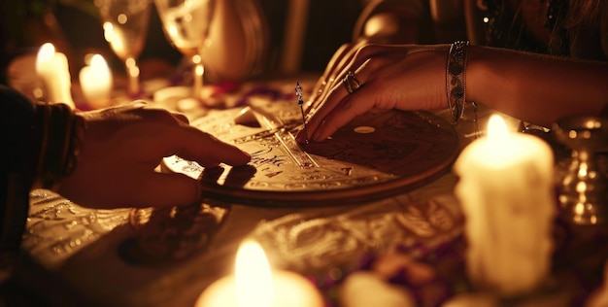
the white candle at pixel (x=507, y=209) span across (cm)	5.7
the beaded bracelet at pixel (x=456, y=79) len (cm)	7.5
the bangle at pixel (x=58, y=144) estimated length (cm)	6.6
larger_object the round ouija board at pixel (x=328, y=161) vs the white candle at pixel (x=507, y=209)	round ouija board
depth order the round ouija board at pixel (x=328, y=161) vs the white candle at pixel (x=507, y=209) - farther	round ouija board
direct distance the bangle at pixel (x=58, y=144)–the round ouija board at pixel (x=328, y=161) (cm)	22.3
